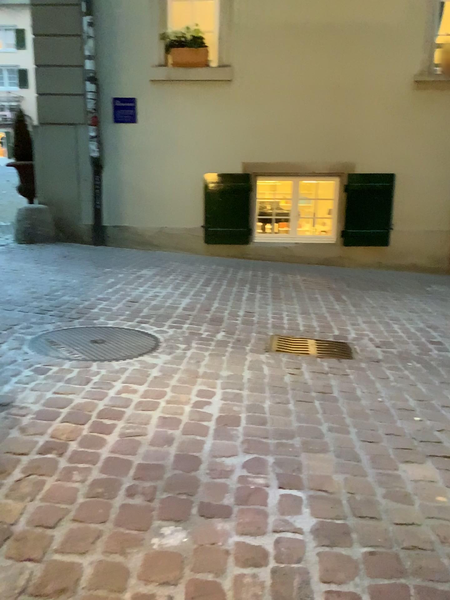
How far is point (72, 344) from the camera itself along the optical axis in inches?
106

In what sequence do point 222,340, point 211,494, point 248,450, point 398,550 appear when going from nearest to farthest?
point 398,550
point 211,494
point 248,450
point 222,340

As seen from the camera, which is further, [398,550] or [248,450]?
[248,450]

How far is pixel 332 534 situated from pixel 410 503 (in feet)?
0.99

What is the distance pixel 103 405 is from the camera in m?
1.97

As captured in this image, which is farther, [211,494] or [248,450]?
[248,450]

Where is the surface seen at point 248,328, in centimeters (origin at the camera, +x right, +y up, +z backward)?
(16, -23, -328)

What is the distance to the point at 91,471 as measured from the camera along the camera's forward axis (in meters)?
1.55

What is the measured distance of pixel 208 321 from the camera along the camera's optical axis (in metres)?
3.36

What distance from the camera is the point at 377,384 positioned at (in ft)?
7.93

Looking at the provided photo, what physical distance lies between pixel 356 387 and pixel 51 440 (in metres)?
1.40

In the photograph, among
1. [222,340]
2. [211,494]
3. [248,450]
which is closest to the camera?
[211,494]

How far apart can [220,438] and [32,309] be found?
2.06 metres

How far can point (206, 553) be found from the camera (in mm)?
1236

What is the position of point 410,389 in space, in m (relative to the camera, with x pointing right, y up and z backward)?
(0.89, -0.46, -2.36)

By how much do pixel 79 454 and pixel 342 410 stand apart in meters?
1.08

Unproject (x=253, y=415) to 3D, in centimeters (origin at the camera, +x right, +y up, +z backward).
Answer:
(12, -49, -198)

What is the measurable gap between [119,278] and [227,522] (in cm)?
336

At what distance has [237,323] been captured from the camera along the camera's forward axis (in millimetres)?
3359

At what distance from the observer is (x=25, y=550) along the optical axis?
1.23 metres

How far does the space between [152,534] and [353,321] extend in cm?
260

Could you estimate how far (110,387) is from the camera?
215cm
